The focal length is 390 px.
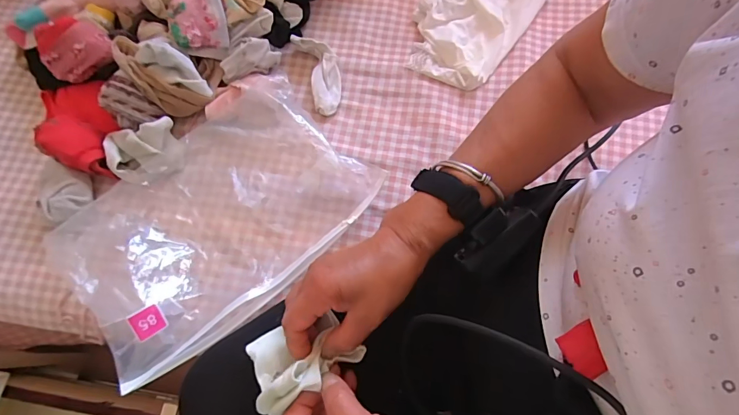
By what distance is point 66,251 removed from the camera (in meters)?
0.489

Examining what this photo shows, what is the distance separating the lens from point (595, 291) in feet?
0.681

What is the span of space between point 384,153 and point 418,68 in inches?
5.51

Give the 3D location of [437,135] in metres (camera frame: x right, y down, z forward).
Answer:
(0.094, -0.100, 0.550)

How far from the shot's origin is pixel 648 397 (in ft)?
0.590

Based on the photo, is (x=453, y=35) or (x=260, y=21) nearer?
(x=260, y=21)

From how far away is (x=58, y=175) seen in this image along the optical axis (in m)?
0.485

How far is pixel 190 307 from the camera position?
48.0cm

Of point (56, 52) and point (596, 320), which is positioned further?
point (56, 52)

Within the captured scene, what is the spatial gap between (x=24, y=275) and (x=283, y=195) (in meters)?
0.328

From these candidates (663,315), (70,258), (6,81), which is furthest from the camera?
(6,81)

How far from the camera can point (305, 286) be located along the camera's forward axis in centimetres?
29.5

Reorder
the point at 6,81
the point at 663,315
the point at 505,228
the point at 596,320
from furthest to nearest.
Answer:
the point at 6,81, the point at 505,228, the point at 596,320, the point at 663,315

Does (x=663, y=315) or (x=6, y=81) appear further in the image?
(x=6, y=81)

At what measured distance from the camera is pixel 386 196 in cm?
52.9

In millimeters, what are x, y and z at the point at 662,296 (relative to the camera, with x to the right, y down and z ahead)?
(131, 40, 176)

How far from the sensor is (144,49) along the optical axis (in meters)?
0.476

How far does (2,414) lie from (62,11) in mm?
608

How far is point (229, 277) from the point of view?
487mm

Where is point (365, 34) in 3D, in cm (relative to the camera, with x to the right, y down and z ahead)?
(-0.5, -26.5, 60.6)

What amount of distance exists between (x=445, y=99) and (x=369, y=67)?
0.123m

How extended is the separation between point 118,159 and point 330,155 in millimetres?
265

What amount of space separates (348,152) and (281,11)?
246mm
